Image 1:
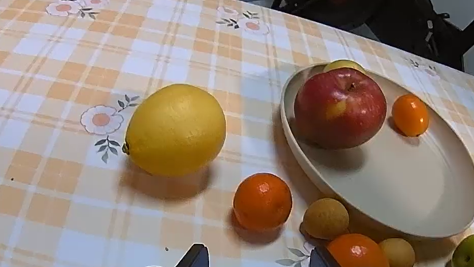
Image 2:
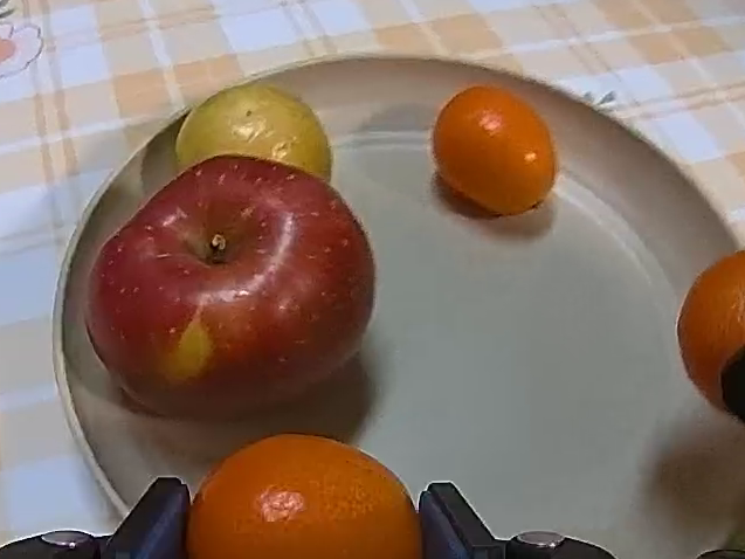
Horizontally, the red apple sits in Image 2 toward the left.
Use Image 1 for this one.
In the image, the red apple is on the right.
